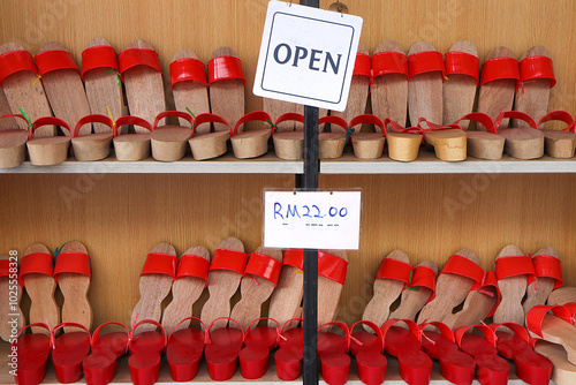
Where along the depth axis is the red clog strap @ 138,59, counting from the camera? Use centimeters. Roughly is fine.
About 166 cm from the camera.
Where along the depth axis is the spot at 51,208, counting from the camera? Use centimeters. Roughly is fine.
About 180 cm from the camera.
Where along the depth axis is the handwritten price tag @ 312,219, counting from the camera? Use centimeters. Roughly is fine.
About 131 cm from the camera.
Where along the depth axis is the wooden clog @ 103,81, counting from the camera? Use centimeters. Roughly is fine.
About 170 cm from the camera.
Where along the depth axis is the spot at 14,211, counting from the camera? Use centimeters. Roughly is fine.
About 180 cm from the camera.
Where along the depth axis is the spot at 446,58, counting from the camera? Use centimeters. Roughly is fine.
About 170 cm from the camera.
